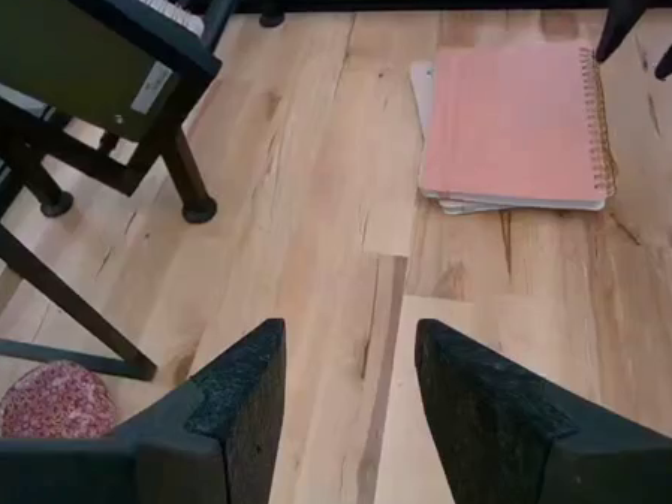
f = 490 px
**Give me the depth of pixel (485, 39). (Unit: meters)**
approximately 0.49 meters

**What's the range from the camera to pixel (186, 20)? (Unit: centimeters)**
approximately 30 centimeters

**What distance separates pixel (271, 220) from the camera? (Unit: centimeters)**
approximately 39 centimeters

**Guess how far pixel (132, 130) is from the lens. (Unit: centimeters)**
approximately 36 centimeters

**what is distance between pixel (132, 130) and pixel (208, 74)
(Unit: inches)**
approximately 4 inches

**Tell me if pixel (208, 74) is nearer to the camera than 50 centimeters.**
yes

